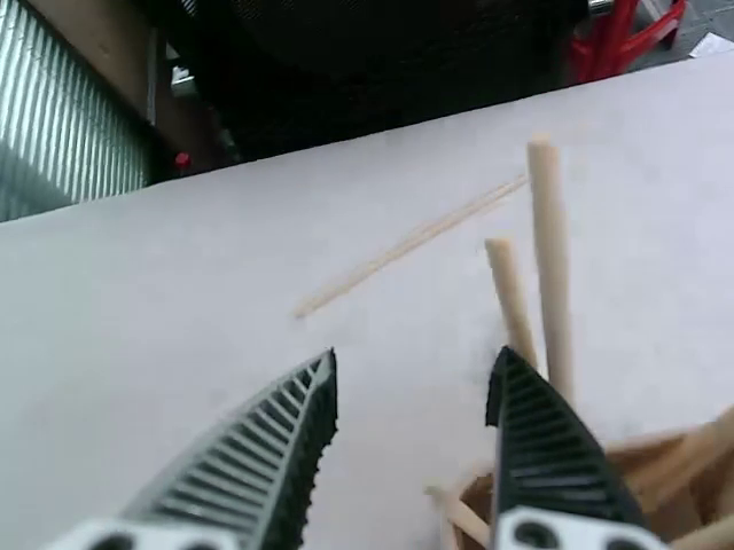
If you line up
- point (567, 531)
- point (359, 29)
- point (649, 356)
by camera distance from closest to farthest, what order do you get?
point (567, 531), point (649, 356), point (359, 29)

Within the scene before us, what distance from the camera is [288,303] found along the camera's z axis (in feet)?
1.18

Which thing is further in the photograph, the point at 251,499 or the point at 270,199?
the point at 270,199

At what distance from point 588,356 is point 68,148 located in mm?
893

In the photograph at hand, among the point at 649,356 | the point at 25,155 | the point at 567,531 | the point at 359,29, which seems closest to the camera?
the point at 567,531

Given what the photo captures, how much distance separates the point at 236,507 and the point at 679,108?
418 millimetres

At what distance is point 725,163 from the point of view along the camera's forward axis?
0.35m

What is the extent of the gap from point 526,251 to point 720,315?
0.12 metres

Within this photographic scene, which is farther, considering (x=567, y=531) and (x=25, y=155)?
(x=25, y=155)

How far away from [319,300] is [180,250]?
0.389 feet

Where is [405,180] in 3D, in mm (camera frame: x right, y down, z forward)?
(29, -71, 387)

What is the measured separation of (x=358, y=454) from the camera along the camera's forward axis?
30.8 centimetres

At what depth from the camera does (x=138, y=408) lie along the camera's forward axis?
0.34 m

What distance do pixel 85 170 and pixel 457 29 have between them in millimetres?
718

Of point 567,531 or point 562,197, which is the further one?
point 562,197

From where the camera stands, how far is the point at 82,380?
0.36m

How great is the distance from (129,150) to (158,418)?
2.837ft

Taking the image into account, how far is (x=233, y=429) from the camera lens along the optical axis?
99 mm

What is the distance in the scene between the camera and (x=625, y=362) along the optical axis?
30.7cm

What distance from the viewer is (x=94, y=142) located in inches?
37.33

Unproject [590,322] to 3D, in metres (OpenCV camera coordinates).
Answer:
(0.138, 0.029, 0.321)

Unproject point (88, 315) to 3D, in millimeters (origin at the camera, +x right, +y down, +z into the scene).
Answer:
(-202, 29, 378)

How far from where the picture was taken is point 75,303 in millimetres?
384
